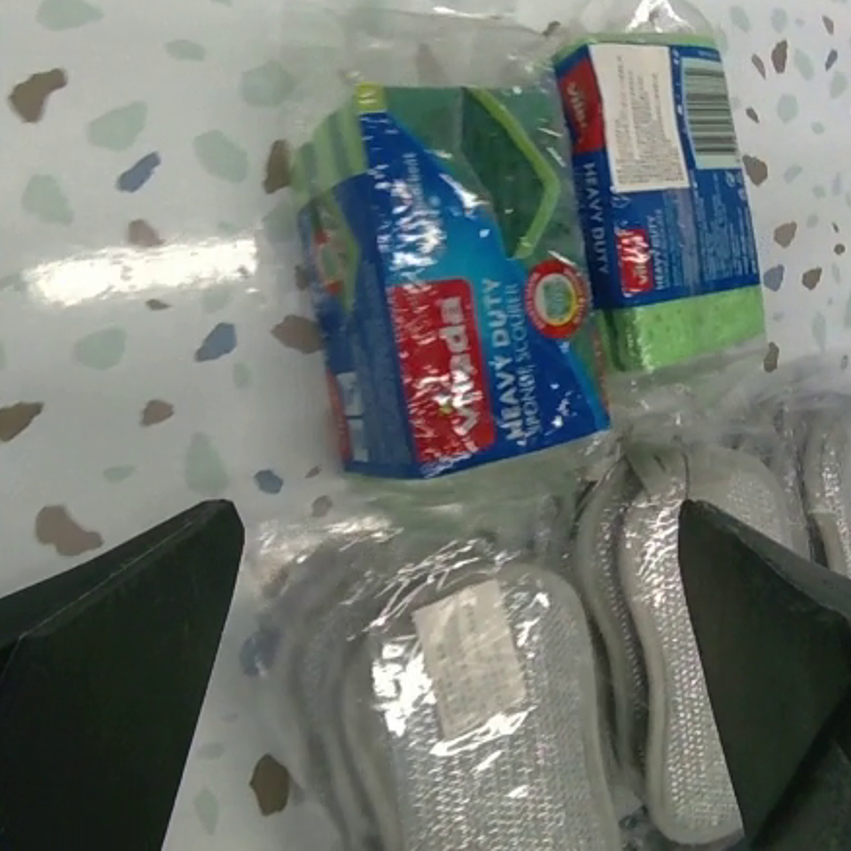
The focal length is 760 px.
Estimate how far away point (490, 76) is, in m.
0.240
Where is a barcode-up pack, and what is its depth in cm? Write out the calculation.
Pixel: (655, 160)
Edges: (635, 34), (689, 358)
Span in the image = sqrt((689 - 635)^2 + (358 - 34)^2) = 328 px
Real span: about 11.4 cm
Depth = focal length * real span / span in the image = 760 * 11.4 / 328 = 26.4 cm
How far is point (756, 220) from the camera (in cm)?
39.1
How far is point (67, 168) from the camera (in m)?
0.225
